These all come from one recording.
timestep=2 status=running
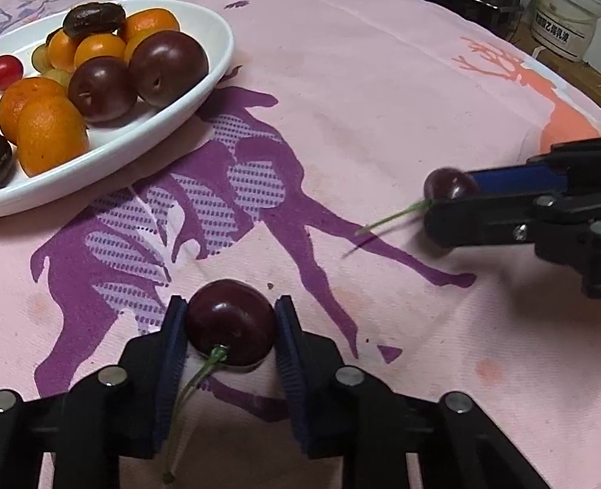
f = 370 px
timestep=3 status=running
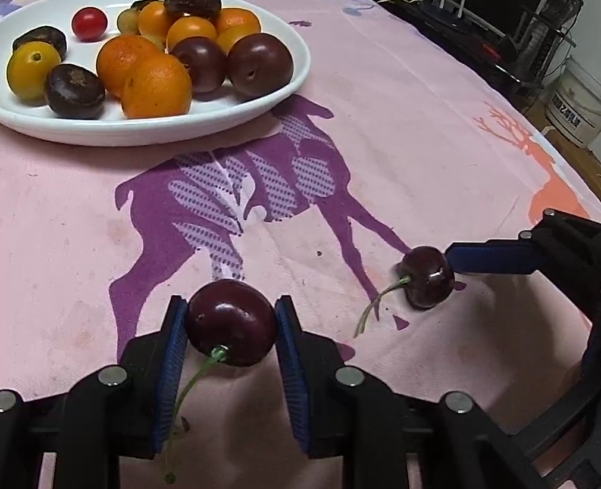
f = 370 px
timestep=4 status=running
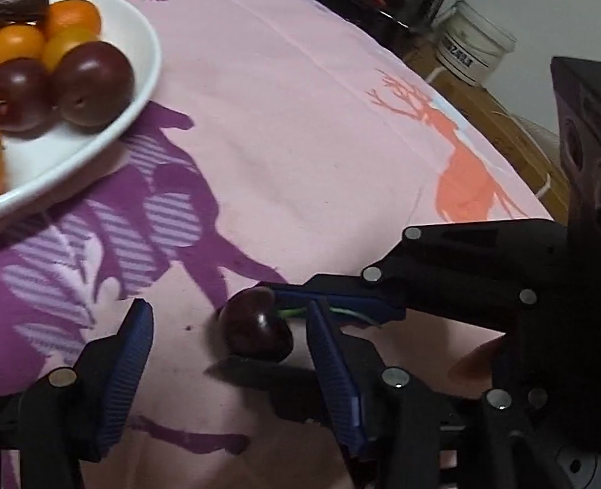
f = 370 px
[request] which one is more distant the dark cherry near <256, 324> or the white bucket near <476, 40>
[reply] The white bucket
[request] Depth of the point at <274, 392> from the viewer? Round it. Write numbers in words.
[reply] Eleven centimetres
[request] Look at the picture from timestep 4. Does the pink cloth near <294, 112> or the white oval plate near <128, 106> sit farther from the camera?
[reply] The pink cloth
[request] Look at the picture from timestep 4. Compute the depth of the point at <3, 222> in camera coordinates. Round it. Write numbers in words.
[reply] Twelve centimetres
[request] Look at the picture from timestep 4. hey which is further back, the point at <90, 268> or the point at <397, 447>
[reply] The point at <90, 268>
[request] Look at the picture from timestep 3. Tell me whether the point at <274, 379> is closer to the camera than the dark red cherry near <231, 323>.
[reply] No
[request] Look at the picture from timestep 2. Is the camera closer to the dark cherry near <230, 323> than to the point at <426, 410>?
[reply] No
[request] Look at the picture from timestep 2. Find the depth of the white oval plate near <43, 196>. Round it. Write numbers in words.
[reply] Twelve centimetres
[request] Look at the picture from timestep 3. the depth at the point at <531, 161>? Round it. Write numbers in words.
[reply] Thirty-one centimetres
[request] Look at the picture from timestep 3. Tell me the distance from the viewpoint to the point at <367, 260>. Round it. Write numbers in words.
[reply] Eighteen centimetres
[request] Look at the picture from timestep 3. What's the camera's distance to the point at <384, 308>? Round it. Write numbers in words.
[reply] Seventeen centimetres
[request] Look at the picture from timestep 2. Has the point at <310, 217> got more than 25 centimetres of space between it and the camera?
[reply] No
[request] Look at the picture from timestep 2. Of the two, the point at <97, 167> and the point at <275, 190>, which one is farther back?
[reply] The point at <275, 190>
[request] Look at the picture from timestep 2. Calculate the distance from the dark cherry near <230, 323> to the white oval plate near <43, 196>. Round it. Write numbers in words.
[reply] Nine centimetres
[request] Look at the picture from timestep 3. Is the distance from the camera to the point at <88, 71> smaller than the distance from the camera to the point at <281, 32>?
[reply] Yes
